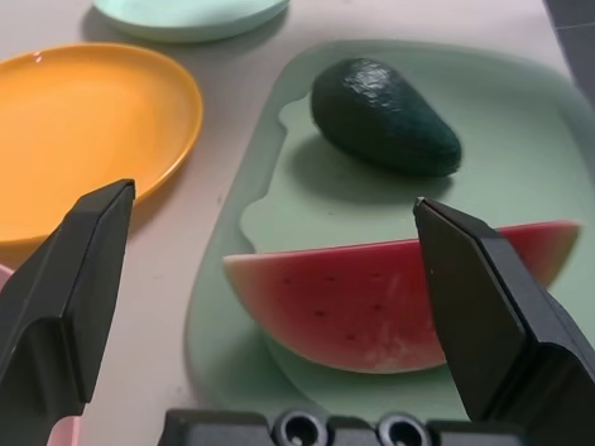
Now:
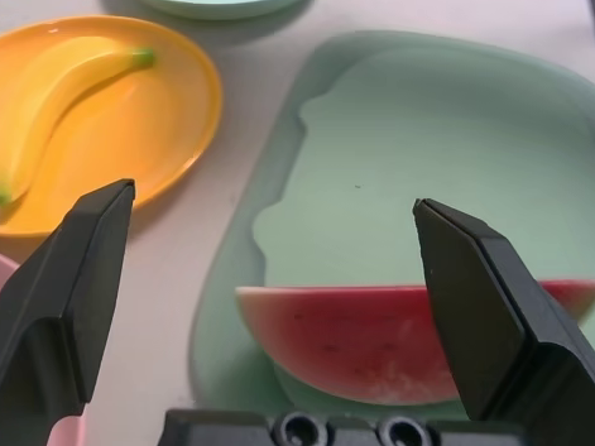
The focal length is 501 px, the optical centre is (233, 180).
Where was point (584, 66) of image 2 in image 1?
[546, 55]
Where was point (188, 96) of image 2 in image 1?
[171, 108]
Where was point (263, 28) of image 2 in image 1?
[240, 46]
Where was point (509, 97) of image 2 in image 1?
[479, 89]
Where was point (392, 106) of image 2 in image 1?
hidden
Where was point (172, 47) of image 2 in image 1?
[153, 65]
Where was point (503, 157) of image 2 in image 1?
[478, 142]
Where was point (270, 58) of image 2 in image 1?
[249, 72]
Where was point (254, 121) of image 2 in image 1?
[236, 127]
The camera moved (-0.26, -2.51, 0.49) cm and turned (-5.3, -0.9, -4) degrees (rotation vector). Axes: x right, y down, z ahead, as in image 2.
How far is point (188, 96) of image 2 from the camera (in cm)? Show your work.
Same point in image 1: (171, 108)
Lens distortion: small
Without the rotation = (171, 108) rotated by (5.3, 0.9, 4) degrees = (185, 56)
Parallax in y = 56 - 96 = -40 px
Pixels from centre = 56 - 180 = -124 px
Depth = (focal length × move down - pixels from centre × move ahead) / parallax = (501 × (-2.51) - (-124) × 0.49) / (-40) = (-1257.51 - (-60.76)) / (-40) = -1196.75 / (-40) = 29.9 cm
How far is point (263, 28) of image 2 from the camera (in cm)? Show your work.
Same point in image 1: (240, 46)
Lens distortion: small
Without the rotation = (240, 46) rotated by (5.3, 0.9, 4) degrees = (259, -4)
Parallax in y = -4 - 28 = -32 px
Pixels from centre = -4 - 180 = -184 px
Depth = (focal length × move down - pixels from centre × move ahead) / parallax = (501 × (-2.51) - (-184) × 0.49) / (-32) = (-1257.51 - (-90.16)) / (-32) = -1167.35 / (-32) = 36.5 cm
